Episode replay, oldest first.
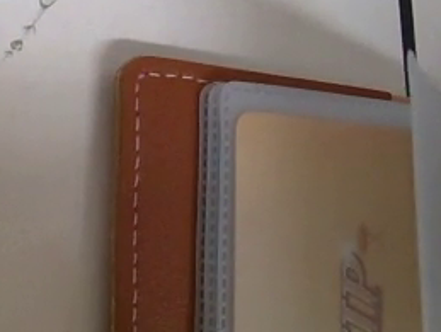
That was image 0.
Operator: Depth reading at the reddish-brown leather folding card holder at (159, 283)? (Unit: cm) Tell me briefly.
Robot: It's 10.3 cm away.
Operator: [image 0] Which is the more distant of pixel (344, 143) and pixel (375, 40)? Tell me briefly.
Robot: Pixel (375, 40) is more distant.
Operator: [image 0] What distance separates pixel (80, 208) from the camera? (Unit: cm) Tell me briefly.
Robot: Close to 10.6 cm.
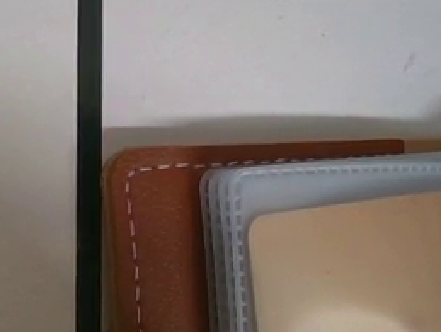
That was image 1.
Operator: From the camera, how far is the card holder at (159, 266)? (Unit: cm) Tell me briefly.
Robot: 9.4 cm.
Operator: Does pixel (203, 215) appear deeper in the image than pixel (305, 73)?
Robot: no
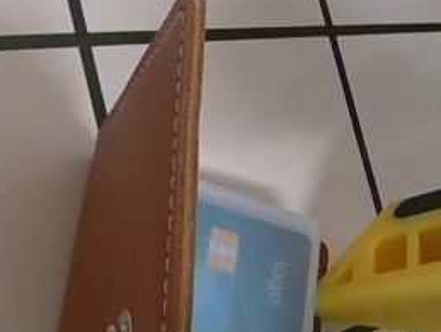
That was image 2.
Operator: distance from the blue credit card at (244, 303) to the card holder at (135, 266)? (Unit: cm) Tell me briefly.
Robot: About 7.0 cm.
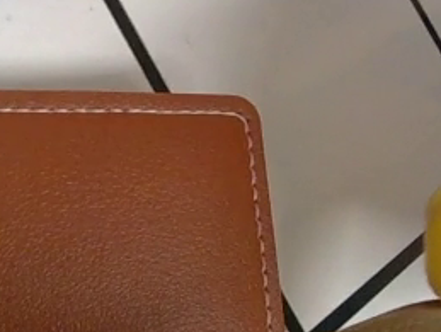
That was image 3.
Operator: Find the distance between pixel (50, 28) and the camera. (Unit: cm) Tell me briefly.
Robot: I'd estimate 13.2 cm.
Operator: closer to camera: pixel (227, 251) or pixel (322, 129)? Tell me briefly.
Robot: Closer: pixel (227, 251)
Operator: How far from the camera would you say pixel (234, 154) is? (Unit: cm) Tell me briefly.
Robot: That's 11.5 cm.
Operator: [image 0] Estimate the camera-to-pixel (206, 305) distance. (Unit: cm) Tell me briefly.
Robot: The depth is 10.4 cm.
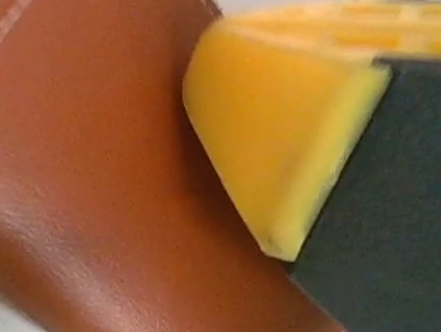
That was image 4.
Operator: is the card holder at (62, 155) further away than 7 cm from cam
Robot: yes
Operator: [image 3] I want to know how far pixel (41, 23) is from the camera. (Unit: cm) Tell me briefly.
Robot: About 13.2 cm from the camera.
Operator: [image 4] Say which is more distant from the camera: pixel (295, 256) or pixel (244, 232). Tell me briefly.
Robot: That would be pixel (244, 232).
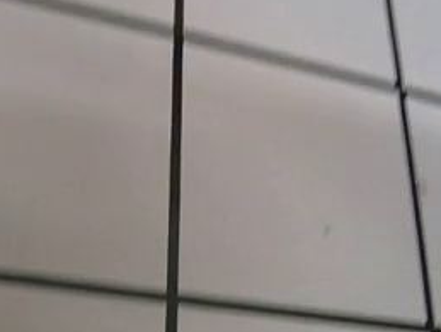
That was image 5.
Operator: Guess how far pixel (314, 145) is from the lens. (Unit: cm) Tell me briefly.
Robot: 25.9 cm.
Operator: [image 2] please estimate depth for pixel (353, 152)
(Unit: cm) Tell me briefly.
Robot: It's about 23.6 cm away.
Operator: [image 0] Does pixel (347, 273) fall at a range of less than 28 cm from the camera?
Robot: yes
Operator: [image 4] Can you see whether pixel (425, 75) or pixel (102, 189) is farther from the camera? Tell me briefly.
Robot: It's pixel (102, 189).
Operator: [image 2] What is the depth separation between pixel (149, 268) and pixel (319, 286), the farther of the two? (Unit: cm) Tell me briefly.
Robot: 9.9 cm more distance.
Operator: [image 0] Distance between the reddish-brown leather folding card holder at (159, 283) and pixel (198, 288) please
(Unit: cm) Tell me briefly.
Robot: The distance is about 0.6 cm.
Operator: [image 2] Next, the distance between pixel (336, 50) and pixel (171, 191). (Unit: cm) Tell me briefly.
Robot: 16.0 cm
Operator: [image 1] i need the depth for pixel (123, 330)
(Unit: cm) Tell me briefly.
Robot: It's roughly 9.1 cm from the lens.
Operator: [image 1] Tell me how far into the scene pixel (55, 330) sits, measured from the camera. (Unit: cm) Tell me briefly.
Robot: The depth is 9.1 cm.
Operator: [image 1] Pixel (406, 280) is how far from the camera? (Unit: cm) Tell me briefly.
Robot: The camera is 10.9 cm from pixel (406, 280).
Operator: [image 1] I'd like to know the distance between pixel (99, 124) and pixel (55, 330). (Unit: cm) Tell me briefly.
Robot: The distance is about 3.0 cm.
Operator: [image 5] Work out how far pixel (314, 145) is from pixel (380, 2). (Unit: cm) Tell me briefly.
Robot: Approximately 8.9 cm.
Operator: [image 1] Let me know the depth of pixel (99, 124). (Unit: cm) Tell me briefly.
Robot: Pixel (99, 124) sits about 9.7 cm away.
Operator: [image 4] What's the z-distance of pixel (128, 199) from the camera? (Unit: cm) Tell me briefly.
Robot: Close to 11.3 cm.
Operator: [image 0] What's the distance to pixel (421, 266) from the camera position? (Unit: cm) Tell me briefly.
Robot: 12.0 cm, roughly.
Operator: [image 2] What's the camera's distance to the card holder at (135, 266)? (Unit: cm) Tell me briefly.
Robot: I'd say 10.7 cm.
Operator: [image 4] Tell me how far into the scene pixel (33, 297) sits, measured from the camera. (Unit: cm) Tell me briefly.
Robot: I'd say 10.2 cm.
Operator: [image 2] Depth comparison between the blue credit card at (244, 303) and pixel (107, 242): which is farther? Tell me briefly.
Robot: My answer is the blue credit card at (244, 303).
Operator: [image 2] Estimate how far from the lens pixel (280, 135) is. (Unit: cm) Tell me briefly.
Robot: The depth is 21.6 cm.
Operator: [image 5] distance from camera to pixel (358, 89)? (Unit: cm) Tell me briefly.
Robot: Somewhere near 28.1 cm.
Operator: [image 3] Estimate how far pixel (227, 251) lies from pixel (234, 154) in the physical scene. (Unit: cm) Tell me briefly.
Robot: That's roughly 1.7 cm.
